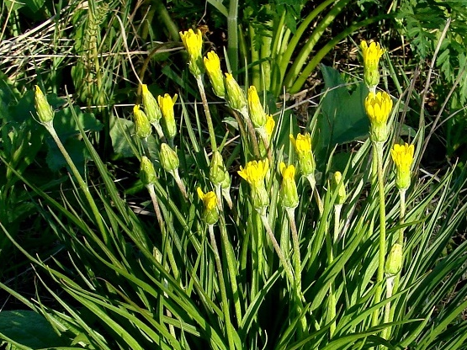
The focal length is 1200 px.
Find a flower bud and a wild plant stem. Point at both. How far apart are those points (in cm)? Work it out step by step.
Flower bud: pixel (379, 115), depth ≈ 68.6 cm
Wild plant stem: pixel (230, 334), depth ≈ 71.0 cm
Difference across the image ≈ 15.2 cm
Depth difference = 71.0 - 68.6 = 2.4 cm
Total distance = sqrt(difference across the image^2 + depth difference^2) = sqrt(15.2^2 + 2.4^2) = 15.4 cm
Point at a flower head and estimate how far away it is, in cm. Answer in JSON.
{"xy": [371, 63], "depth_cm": 71.1}
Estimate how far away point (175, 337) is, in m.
0.75
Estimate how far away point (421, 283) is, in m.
0.80
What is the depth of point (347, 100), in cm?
95.4
